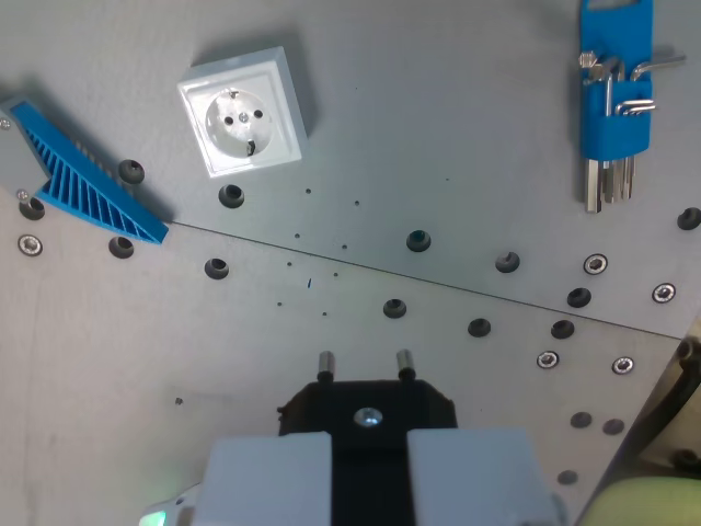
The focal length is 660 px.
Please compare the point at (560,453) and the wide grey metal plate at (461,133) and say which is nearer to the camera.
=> the wide grey metal plate at (461,133)
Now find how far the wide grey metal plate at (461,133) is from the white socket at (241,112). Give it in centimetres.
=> about 14.9 centimetres
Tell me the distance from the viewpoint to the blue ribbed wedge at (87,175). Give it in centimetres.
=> about 43.7 centimetres
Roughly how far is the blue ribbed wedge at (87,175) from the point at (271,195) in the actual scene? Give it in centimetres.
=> about 12.0 centimetres
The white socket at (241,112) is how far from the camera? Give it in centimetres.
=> about 41.5 centimetres
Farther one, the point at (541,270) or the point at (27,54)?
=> the point at (541,270)
